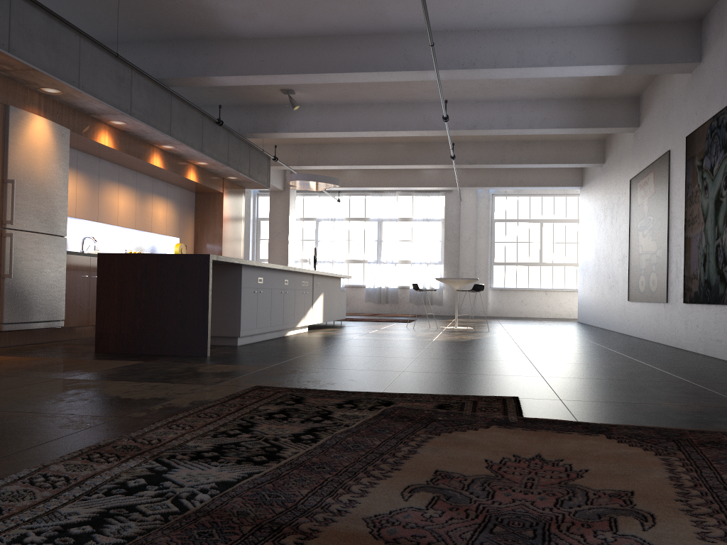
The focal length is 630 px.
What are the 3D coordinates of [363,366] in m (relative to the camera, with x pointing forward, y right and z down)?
(5.35, -0.23, 0.68)

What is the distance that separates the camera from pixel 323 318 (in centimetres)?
1077

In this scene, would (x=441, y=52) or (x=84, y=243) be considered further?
(x=84, y=243)

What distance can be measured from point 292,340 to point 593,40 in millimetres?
5286

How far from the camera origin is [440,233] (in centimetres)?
1929

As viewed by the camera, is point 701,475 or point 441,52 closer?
point 701,475

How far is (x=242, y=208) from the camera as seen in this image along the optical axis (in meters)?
12.6

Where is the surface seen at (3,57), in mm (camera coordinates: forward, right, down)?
(5763, -3544, -2095)

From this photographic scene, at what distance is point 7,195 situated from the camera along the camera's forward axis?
6298 mm

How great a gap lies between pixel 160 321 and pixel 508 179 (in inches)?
475

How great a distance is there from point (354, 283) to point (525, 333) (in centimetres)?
971

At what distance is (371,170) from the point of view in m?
16.9

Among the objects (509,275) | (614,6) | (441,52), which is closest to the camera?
(614,6)

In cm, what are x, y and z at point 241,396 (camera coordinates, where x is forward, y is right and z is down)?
(361, -85, 63)

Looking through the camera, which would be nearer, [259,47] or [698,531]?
[698,531]

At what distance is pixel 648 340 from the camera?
9.41 meters

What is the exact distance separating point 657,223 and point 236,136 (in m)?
7.05

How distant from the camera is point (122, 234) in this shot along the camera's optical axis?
9.80 metres

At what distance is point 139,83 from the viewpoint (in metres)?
7.84

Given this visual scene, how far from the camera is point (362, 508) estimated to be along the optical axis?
174cm

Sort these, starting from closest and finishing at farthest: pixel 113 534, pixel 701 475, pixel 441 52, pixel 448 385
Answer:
pixel 113 534 → pixel 701 475 → pixel 448 385 → pixel 441 52

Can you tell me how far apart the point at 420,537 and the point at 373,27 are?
7.45 metres

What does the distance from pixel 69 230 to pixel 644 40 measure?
7817 mm
